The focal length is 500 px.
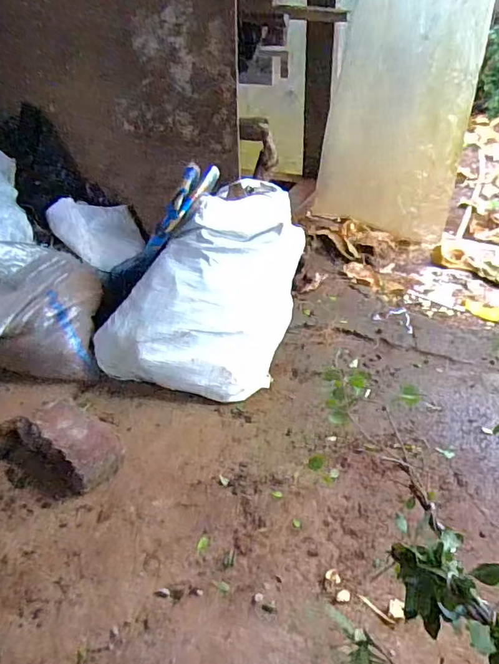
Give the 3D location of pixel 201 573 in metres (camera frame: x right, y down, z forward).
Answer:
(-0.071, 0.355, 0.738)

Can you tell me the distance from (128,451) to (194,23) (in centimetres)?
95.3

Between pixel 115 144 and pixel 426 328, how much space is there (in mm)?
1026

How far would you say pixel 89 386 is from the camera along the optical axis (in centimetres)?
109.8

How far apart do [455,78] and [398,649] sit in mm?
1377

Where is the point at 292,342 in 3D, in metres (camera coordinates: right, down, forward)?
(0.106, 0.027, 1.250)

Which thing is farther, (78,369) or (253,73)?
(253,73)

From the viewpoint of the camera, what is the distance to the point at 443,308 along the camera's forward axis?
1.46m

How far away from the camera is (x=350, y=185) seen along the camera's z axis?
162.0cm

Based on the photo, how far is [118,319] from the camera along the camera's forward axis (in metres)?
1.11

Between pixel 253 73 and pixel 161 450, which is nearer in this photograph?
pixel 161 450

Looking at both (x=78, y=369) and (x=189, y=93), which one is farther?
(x=189, y=93)

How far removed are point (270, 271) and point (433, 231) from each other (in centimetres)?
72.2

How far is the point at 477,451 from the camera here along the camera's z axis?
37.06 inches

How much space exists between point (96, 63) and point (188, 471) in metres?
1.09

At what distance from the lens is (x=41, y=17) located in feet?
4.21

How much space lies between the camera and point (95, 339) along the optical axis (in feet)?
3.69

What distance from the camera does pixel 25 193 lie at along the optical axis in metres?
1.43

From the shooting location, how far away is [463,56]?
135.1 cm

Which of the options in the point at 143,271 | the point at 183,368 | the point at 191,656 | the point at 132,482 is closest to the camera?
the point at 191,656

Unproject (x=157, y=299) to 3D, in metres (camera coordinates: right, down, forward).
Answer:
(-0.201, -0.070, 1.096)

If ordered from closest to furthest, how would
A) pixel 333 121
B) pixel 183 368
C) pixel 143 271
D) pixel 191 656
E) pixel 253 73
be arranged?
pixel 191 656
pixel 183 368
pixel 143 271
pixel 253 73
pixel 333 121

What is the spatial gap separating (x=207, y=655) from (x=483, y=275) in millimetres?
1414
